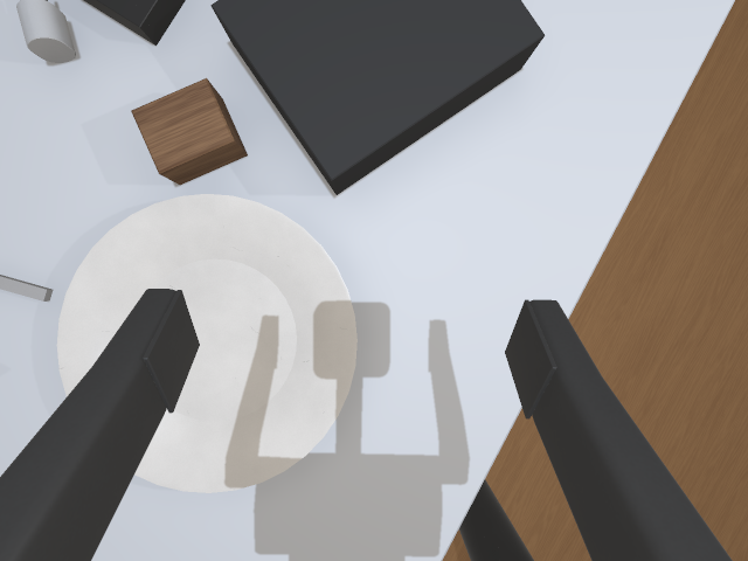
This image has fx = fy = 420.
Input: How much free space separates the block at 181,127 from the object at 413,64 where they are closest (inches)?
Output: 1 inch
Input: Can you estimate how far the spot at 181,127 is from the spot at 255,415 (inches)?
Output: 8 inches
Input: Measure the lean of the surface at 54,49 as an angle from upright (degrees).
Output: 0°
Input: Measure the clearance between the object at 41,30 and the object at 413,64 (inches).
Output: 4 inches
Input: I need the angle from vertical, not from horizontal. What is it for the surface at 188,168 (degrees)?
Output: 0°
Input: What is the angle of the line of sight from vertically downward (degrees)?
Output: 1°
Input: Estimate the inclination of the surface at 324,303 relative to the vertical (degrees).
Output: 72°
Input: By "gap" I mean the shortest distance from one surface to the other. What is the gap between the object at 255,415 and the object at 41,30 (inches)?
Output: 5 inches
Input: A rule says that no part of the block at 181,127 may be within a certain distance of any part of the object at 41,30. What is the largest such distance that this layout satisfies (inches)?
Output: 3 inches
